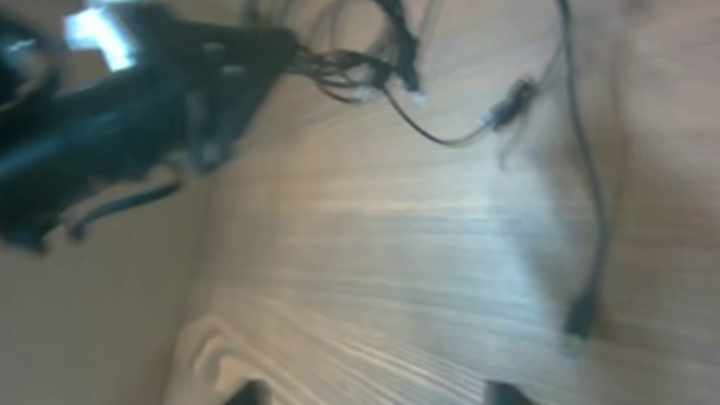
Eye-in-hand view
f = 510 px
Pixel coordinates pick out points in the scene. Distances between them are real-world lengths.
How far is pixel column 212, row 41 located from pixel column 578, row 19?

27.5 centimetres

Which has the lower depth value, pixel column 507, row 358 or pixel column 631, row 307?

pixel column 631, row 307

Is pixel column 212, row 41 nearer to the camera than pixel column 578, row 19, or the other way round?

pixel column 212, row 41

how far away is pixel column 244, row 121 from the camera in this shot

33.2 centimetres

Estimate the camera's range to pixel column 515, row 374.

35.5 centimetres

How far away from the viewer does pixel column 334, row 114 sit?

66.3 centimetres

